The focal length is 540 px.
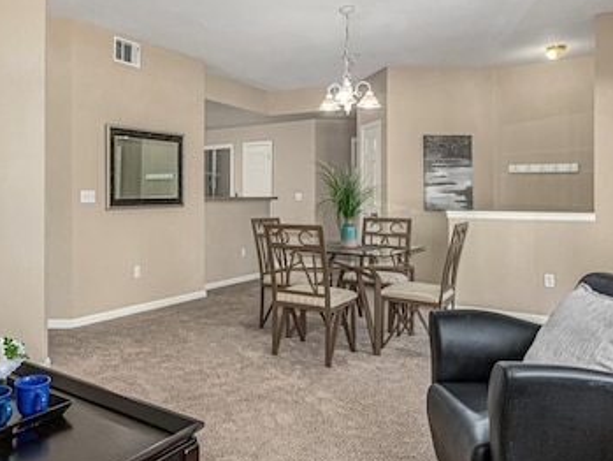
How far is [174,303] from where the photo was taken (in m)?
5.58

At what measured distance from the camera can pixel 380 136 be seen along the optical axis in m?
6.72

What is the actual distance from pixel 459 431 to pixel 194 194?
440cm

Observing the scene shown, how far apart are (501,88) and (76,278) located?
512 cm

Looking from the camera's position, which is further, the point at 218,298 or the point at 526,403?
the point at 218,298

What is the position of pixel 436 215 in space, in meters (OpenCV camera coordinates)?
(1.42, -0.19, 6.58)

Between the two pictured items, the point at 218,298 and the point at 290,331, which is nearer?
the point at 290,331

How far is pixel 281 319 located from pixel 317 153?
4762 mm

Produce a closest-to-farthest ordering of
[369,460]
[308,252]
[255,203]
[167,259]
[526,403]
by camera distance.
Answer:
[526,403] < [369,460] < [308,252] < [167,259] < [255,203]

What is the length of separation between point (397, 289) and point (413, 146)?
8.77 feet

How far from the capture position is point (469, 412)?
1.90 m

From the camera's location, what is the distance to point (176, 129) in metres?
5.54

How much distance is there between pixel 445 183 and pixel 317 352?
3.24m

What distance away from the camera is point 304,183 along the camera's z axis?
28.0 ft

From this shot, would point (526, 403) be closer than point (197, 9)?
Yes

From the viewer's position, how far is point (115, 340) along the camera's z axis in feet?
13.6

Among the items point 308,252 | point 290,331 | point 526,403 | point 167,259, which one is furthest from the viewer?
point 167,259

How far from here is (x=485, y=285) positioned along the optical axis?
18.4ft

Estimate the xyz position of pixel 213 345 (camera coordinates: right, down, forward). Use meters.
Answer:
(-0.72, 0.87, 4.14)

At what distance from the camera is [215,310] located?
5356mm

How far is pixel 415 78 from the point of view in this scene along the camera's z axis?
21.3 feet

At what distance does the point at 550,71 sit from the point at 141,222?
15.4ft

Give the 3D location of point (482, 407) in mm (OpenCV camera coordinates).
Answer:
(548, 567, 1943)
